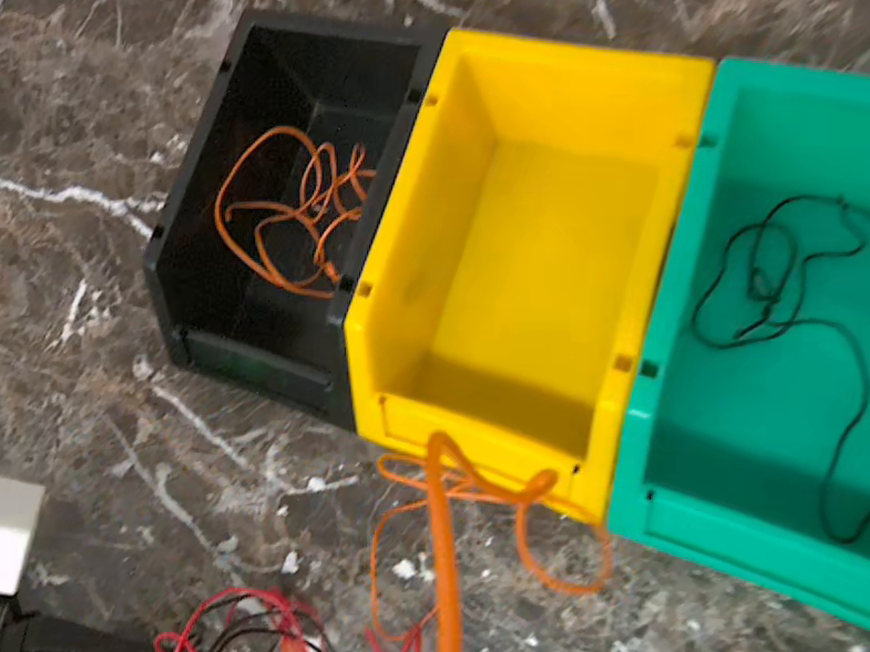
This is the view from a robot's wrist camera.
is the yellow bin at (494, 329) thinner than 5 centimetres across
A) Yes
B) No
B)
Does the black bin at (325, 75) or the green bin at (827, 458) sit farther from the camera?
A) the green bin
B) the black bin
B)
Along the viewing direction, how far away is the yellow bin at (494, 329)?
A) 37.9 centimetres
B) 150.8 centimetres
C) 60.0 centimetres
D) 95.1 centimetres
A)
